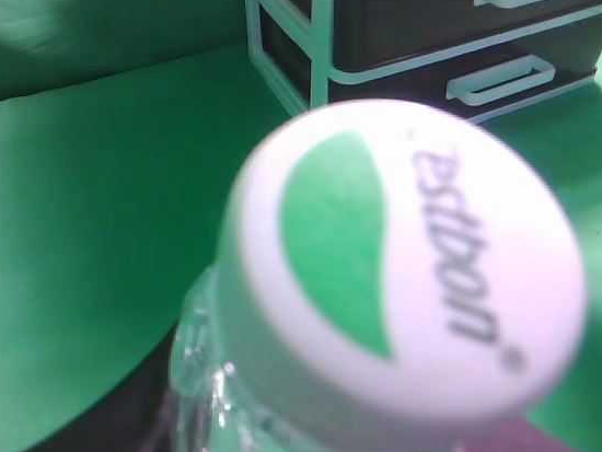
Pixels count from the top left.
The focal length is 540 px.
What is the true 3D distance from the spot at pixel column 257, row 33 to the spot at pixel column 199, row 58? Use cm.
Roughly 9.0 centimeters
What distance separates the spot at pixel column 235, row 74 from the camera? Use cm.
Roughly 62.3 centimeters
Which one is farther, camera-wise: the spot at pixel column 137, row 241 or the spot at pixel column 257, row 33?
The spot at pixel column 257, row 33
